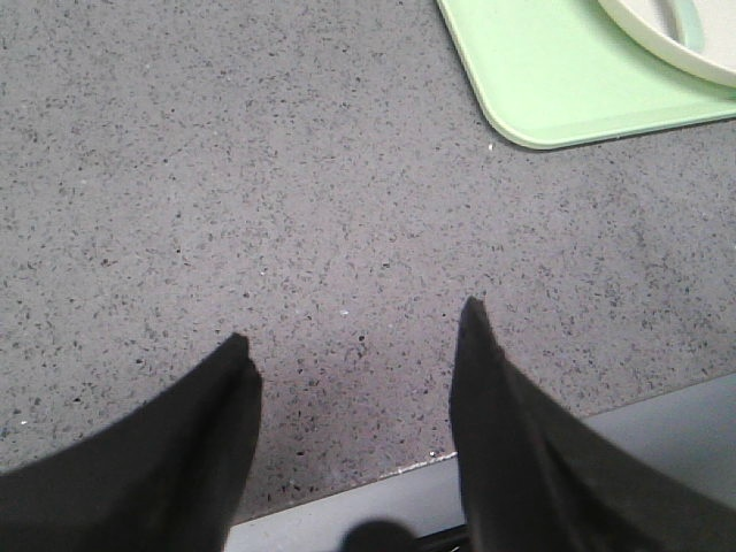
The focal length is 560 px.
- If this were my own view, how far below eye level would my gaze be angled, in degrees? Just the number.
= 67
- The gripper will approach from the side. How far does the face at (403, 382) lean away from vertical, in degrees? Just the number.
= 90
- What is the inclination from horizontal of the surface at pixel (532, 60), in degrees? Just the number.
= 0
